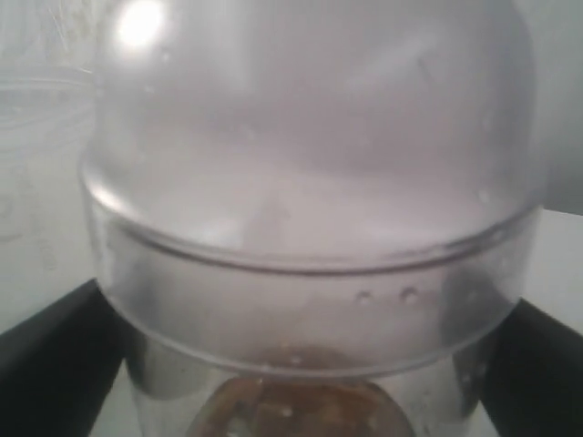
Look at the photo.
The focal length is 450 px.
distance from camera to the point at (576,246)? I need it in millimeters. Answer in JSON. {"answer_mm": 327}
What's the distance to the point at (523,327) from the camera position? I need it in millimeters. Answer in JSON. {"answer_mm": 93}
Which has the lower depth value, the point at (562,264) or the point at (94,373)? Answer in JSON. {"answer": "point at (94,373)"}
Range to the point at (69,413)? I need it in millimeters. Answer in JSON. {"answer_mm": 92}
is the point at (526,392) nearer to camera compared to the point at (559,221)
Answer in JSON. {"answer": true}
